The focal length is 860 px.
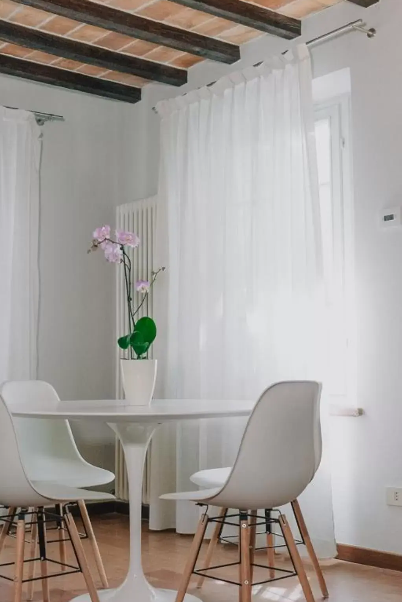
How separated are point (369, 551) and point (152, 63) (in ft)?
9.89

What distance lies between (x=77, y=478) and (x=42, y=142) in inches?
106

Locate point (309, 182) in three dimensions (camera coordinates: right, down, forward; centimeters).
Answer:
(53, -58, 429)

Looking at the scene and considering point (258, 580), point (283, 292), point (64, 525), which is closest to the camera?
point (64, 525)

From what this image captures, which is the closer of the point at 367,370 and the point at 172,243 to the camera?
the point at 367,370

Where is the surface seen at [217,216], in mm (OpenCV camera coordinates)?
(89, -463, 4744)

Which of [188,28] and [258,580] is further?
[188,28]

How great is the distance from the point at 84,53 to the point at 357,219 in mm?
1852

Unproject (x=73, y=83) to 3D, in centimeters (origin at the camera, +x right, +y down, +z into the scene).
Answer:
(-79, -134, 529)

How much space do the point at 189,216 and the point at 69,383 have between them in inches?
53.2

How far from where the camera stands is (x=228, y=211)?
15.3 ft

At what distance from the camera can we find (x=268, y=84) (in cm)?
455

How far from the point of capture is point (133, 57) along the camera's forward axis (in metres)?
5.08

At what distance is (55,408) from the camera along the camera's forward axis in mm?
3198

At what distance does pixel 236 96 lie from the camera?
469cm

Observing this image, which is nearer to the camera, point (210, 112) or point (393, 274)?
point (393, 274)

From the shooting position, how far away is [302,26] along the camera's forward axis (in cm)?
456

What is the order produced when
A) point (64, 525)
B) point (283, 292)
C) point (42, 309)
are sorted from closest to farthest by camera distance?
point (64, 525)
point (283, 292)
point (42, 309)

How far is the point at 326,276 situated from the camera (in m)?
4.50

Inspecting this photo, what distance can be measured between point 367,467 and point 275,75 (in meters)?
2.03

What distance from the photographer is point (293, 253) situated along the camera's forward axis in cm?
433

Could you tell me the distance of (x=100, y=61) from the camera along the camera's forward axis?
4956 mm

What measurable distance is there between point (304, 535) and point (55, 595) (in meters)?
1.02
